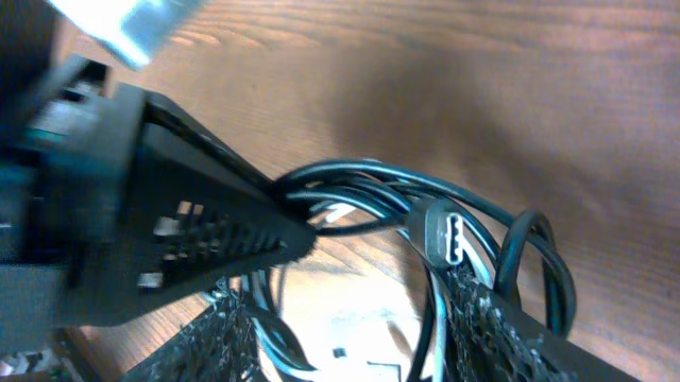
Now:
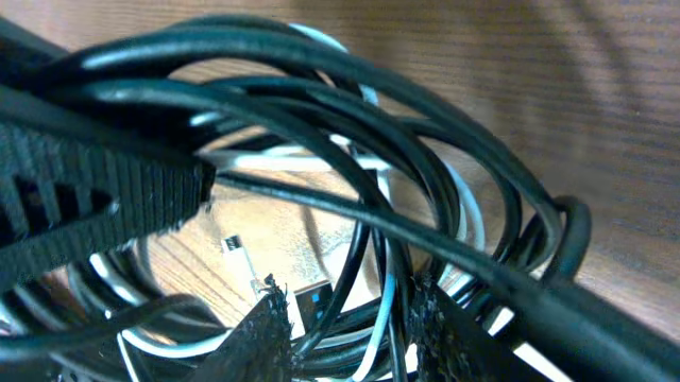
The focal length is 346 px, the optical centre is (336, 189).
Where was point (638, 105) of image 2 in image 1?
[582, 243]
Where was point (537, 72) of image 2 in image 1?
[519, 211]
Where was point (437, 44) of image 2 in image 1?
[452, 179]
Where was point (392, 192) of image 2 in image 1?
[409, 280]
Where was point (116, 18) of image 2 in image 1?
[194, 107]
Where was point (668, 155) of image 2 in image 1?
[602, 279]
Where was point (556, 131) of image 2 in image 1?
[531, 252]
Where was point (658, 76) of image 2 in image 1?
[593, 227]
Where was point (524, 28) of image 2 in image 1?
[512, 180]
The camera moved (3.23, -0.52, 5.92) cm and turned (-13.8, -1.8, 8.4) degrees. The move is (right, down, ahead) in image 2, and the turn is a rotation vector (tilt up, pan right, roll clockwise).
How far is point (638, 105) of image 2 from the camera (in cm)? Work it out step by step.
Match in image 1: (582, 243)
Lens distortion: small
Corrected for the turn = (582, 243) rotated by (13.8, 1.8, -8.4) degrees = (599, 121)
Disparity in x = 599 - 638 = -39 px
Pixels from centre = 599 - 336 = 263 px
Depth = (focal length * move right - pixels from centre * move ahead) / disparity = (346 * 3.23 - 263 * 5.92) / (-39) = (1117.58 - 1556.96) / (-39) = -439.38 / (-39) = 11.3 cm
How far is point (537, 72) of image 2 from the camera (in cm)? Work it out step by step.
Match in image 1: (519, 211)
Lens distortion: small
Corrected for the turn = (519, 211) rotated by (13.8, 1.8, -8.4) degrees = (533, 98)
Disparity in y = 98 - 72 = 26 px
Pixels from centre = 98 - 189 = -91 px
Depth = (focal length * move down - pixels from centre * move ahead) / disparity = (346 * (-0.52) - (-91) * 5.92) / 26 = (-179.92 - (-538.72)) / 26 = 358.8 / 26 = 13.8 cm
